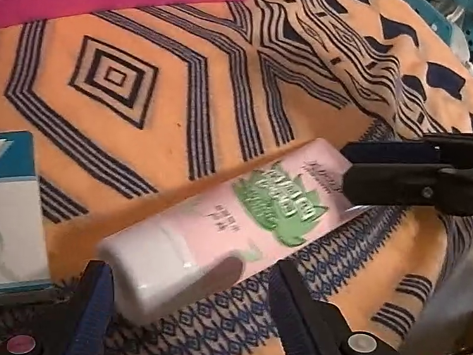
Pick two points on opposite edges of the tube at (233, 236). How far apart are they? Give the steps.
True size ~ 3.6 cm
Endpoints: (211, 189), (252, 276)
Size in the image = sqrt((252 - 211)**2 + (276 - 189)**2) = 96 px
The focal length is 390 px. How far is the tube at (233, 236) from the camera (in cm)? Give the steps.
Depth = focal length * true size / size in the image = 390 * 3.6 / 96 = 14.6 cm
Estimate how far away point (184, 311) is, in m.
0.14
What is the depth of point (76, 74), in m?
0.19
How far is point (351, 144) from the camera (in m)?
0.21
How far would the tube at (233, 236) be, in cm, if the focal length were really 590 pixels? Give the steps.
Depth = focal length * true size / size in the image = 590 * 3.6 / 96 = 22.1 cm
